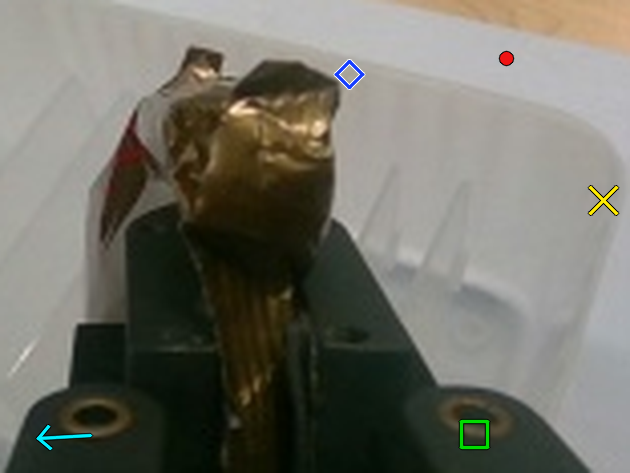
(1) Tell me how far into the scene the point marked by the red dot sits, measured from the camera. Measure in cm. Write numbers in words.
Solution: Forty-one centimetres
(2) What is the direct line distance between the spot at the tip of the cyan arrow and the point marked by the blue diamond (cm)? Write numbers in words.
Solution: Twenty-three centimetres
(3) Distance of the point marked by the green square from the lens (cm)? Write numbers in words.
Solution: Seven centimetres
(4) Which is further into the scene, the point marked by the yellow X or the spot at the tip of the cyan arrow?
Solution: The point marked by the yellow X
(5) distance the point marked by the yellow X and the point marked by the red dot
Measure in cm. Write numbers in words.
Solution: Sixteen centimetres
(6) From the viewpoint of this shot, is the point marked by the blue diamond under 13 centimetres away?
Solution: No
